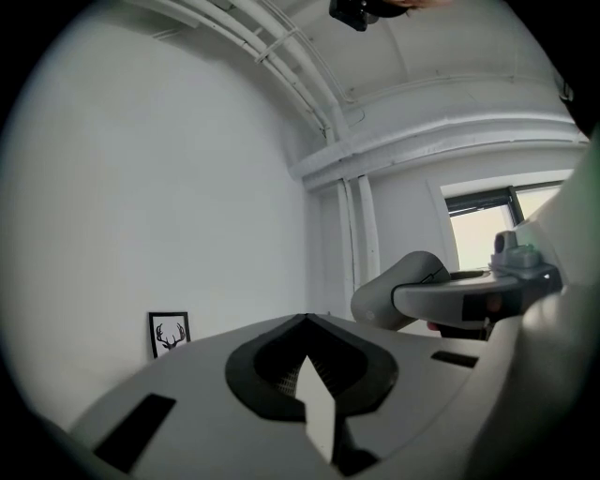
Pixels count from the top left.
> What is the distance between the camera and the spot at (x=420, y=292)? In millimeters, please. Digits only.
90
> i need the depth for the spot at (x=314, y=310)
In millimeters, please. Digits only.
1099
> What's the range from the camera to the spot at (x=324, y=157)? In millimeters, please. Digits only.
941
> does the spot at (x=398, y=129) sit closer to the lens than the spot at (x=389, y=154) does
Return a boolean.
True
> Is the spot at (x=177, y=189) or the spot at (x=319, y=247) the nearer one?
spot at (x=177, y=189)
